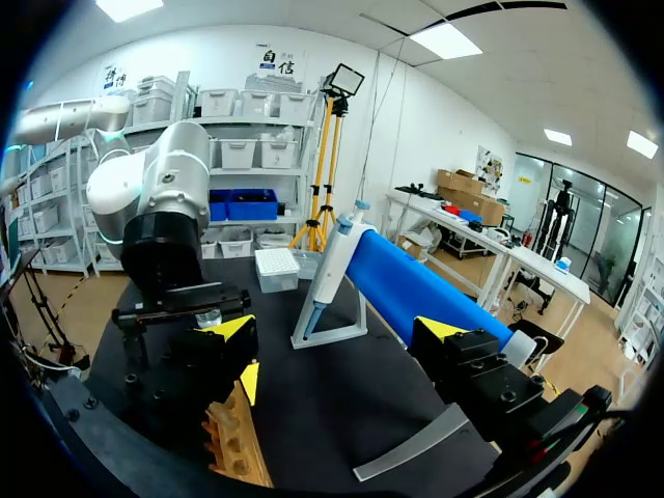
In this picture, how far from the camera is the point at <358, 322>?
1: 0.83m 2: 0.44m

2: 0.44m

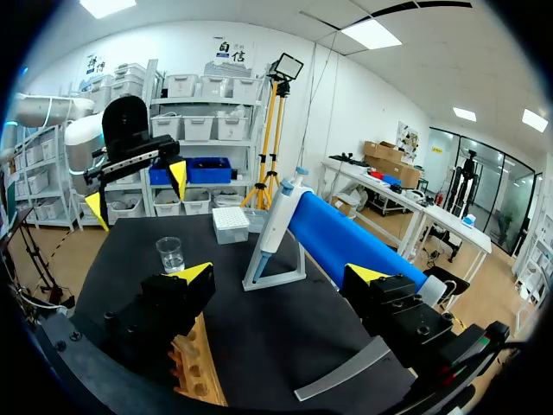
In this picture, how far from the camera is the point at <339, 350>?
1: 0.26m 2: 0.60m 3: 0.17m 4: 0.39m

1: 0.26m

